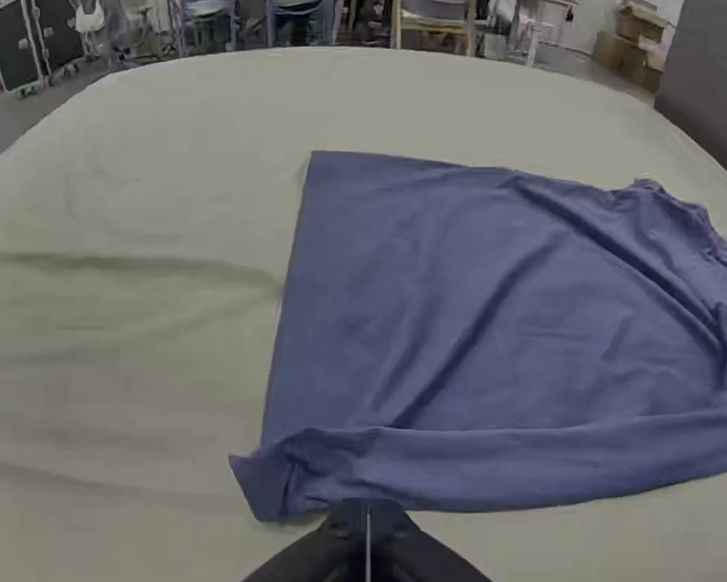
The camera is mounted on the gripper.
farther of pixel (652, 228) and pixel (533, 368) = pixel (652, 228)
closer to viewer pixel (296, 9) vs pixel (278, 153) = pixel (278, 153)
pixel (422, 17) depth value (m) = 2.41
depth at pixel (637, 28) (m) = 3.98
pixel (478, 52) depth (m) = 3.39
